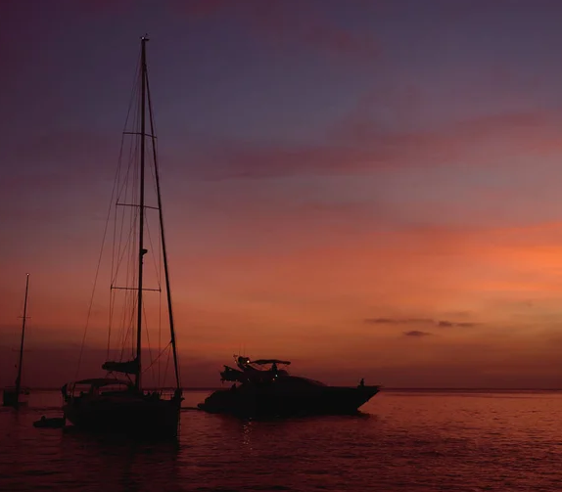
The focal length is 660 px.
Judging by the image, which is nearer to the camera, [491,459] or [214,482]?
[214,482]

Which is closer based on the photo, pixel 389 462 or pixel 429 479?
pixel 429 479

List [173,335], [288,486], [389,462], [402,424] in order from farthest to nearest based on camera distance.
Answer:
[402,424] → [173,335] → [389,462] → [288,486]

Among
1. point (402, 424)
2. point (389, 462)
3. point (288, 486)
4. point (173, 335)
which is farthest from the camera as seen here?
point (402, 424)

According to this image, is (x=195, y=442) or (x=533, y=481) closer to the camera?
(x=533, y=481)

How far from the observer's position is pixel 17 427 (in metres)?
63.8

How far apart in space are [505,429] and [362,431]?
56.4 ft

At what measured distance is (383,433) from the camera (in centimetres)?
6116

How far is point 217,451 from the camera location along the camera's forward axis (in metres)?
45.0

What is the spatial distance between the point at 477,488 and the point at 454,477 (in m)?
3.14

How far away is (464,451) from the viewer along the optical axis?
46567 mm

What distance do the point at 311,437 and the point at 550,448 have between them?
1848 centimetres

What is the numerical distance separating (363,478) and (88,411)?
2299 cm

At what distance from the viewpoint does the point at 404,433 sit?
62.2 meters

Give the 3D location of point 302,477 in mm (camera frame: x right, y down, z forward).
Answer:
(1056, 11655, 33088)

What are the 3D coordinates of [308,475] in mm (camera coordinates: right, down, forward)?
(1426, 11776, 33714)

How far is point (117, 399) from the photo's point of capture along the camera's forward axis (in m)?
45.5

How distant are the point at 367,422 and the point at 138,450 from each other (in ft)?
134

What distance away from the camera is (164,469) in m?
35.1

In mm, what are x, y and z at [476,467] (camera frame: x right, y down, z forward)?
(11339, 12859, 38309)

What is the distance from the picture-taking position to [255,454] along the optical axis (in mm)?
43584

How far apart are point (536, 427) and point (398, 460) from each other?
3805 centimetres

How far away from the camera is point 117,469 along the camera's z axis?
34684 millimetres
